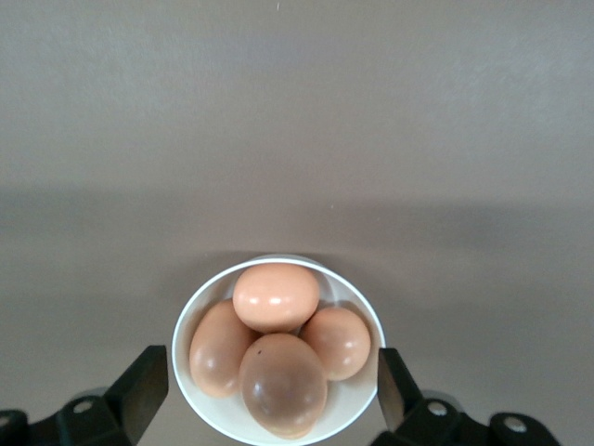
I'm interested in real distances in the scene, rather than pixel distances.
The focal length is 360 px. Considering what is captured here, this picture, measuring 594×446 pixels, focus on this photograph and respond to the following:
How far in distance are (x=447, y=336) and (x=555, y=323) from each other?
7.6 centimetres

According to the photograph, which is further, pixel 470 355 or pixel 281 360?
pixel 470 355

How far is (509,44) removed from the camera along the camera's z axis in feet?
0.681

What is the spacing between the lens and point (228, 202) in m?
0.227

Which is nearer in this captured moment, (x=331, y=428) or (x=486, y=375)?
(x=331, y=428)

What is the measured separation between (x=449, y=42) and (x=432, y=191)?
0.088 meters

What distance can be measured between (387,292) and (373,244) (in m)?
0.035

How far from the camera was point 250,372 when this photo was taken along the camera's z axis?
0.177 metres

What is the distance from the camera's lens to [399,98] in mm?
214

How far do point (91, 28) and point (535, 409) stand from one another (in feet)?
1.276

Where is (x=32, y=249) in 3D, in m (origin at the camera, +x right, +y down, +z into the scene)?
(-0.174, 0.016, 0.233)

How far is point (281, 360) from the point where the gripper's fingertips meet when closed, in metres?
0.013

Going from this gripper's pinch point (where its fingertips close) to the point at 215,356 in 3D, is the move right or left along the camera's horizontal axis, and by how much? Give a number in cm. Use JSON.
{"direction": "left", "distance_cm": 3.5}

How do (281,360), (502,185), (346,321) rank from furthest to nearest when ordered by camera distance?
(502,185) > (346,321) > (281,360)

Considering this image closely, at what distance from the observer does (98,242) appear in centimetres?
23.2

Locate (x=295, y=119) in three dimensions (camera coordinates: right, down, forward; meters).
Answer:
(-0.002, -0.063, 0.216)

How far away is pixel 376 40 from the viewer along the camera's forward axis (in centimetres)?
20.7

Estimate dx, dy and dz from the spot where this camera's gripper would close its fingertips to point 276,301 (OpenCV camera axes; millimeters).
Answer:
(-1, -19, 26)

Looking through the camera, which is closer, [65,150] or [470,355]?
[65,150]

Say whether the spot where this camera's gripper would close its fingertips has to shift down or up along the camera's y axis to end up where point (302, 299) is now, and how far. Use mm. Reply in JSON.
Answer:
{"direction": "up", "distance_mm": 19}

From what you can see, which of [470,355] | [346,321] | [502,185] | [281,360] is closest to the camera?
[281,360]

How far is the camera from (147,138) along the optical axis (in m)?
0.217

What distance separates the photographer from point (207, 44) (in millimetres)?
206

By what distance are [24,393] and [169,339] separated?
116 mm

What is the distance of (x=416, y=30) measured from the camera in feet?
0.674

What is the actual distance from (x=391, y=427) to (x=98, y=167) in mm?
212

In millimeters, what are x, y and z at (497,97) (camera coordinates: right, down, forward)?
(119, -76, 214)
